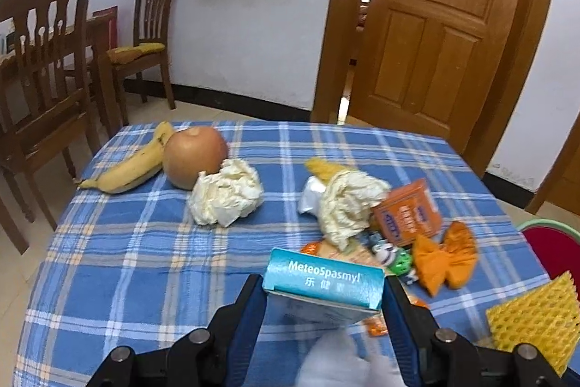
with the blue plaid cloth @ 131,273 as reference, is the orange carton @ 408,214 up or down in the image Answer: up
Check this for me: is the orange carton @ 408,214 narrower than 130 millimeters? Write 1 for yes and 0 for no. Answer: 1
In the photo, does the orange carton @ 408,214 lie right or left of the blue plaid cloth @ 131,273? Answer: right
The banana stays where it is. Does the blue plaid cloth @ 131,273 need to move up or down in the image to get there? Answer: up
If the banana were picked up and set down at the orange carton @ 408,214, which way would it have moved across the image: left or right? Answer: right
